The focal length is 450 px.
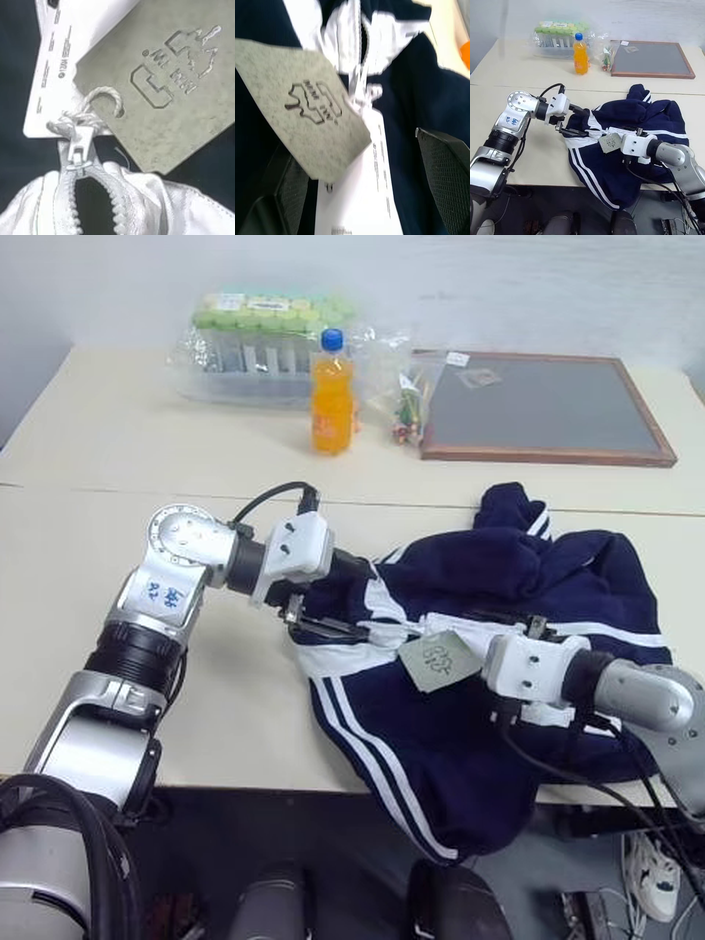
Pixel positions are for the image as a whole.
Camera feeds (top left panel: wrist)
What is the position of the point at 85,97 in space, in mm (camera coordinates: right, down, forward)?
(-14, -9, 193)

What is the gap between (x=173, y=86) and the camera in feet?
0.599

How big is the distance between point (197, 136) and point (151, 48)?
45 mm

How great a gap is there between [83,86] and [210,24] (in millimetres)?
58

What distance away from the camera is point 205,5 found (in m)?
0.193

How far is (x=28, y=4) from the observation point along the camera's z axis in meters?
0.237

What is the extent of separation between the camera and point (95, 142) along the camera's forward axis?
0.183m

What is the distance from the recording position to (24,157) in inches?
7.38

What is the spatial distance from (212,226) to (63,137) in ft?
0.236

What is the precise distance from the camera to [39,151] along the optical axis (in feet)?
0.615

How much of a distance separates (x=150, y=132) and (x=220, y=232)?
4.9 centimetres

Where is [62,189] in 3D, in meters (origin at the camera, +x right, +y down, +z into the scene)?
(-0.019, 0.025, 0.155)

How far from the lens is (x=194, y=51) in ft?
0.611

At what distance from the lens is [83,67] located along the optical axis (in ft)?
0.661

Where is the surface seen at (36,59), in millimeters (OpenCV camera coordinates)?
(-39, -28, 217)

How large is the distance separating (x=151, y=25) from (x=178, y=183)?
0.071m

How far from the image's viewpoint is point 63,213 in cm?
14.3
